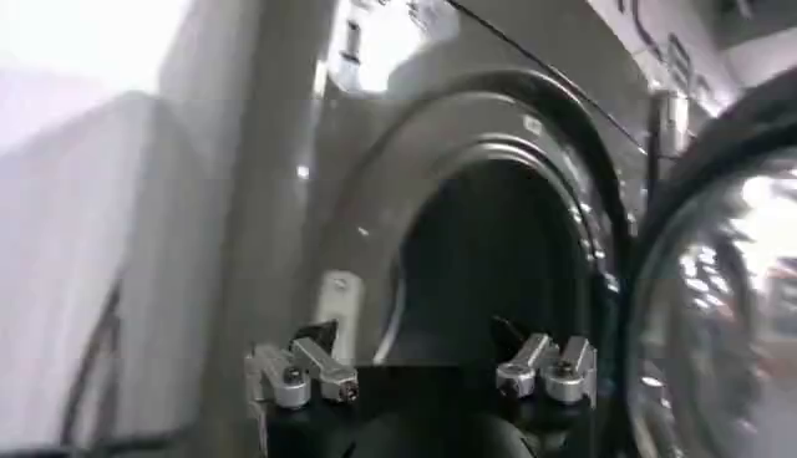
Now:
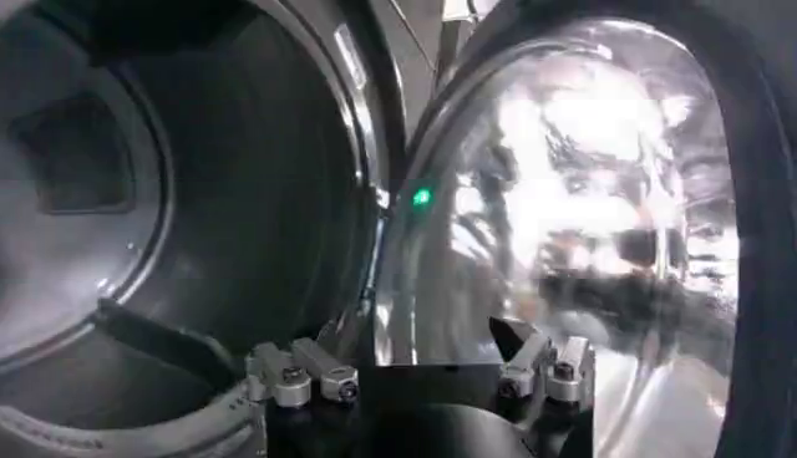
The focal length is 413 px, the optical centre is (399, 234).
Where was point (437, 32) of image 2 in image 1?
[643, 118]
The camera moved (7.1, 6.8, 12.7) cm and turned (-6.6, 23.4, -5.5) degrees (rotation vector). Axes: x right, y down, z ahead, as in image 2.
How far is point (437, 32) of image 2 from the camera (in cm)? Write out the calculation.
Match in image 1: (643, 118)
Lens distortion: small
With the camera's turn undone = (643, 118) rotated by (6.6, -23.4, 5.5) degrees = (466, 99)
Parallax in y = 99 - 32 = 67 px
Pixels from centre = 99 - 234 = -135 px
Depth = (focal length · move down - pixels from centre · move ahead) / parallax = (413 · 6.8 - (-135) · 12.7) / 67 = (2808.4 - (-1714.5)) / 67 = 4522.9 / 67 = 67.5 cm
